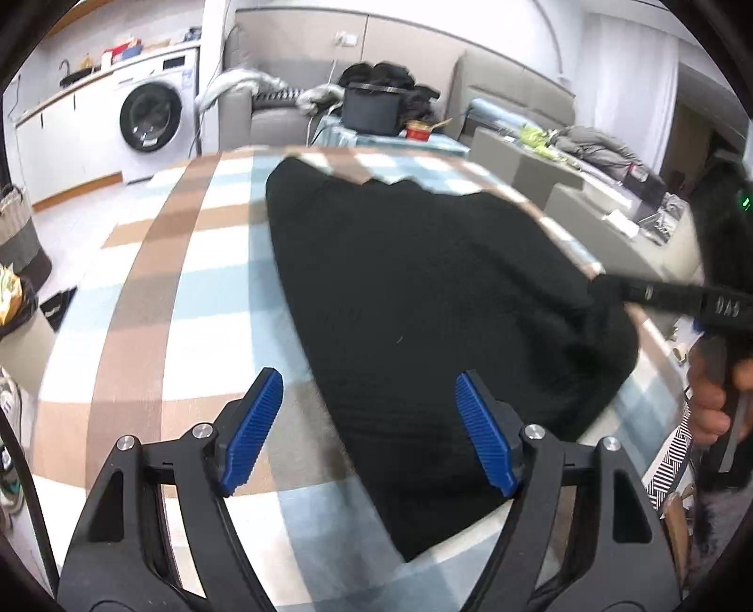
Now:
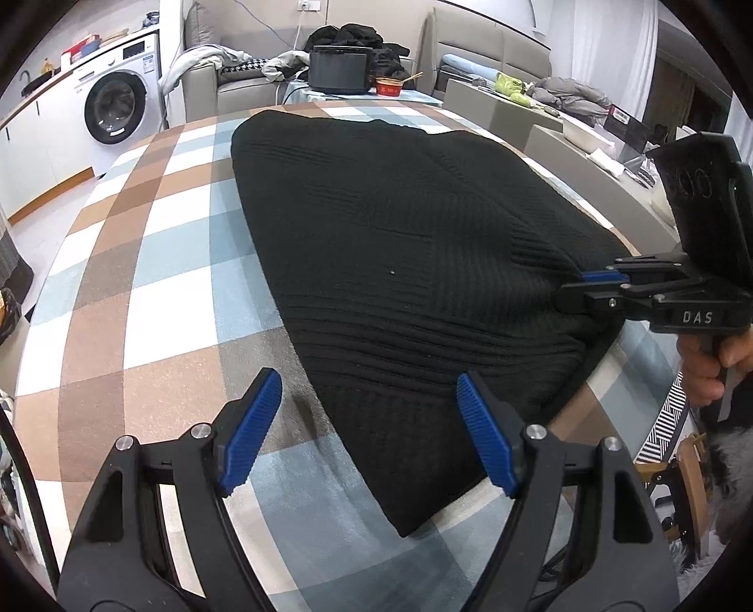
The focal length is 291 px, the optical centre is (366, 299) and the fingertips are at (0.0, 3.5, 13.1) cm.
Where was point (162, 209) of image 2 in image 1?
[199, 244]
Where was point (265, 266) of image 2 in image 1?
[296, 319]
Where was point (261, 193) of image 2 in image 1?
[293, 244]
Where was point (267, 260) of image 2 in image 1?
[297, 312]
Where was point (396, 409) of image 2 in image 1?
[408, 445]
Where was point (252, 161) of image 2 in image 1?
[286, 209]
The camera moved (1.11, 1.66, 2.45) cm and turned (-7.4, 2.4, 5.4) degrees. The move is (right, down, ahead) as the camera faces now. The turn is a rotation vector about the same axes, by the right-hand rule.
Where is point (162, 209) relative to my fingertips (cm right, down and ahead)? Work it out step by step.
Match in image 1: (199, 244)
Lens distortion: too large to triangulate
Depth by eye ~ 23.3 cm
Right of the camera ~ -20.9 cm
Down from the camera ~ -9.2 cm
From the fingertips = (right, down, depth) - fingertips = (-20.9, -9.2, 23.3) - (0.0, 3.5, 13.1) = (-20.9, -12.7, 10.2) cm
Between the fingers? no
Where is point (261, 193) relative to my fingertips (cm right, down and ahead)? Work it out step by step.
Match in image 1: (293, 244)
Lens distortion: too large to triangulate
Depth by eye ~ 21.0 cm
Right of the camera ~ -8.4 cm
Down from the camera ~ -8.4 cm
From the fingertips = (right, down, depth) - fingertips = (-8.4, -8.4, 21.0) - (0.0, 3.5, 13.1) = (-8.4, -11.9, 7.9) cm
Between the fingers? no
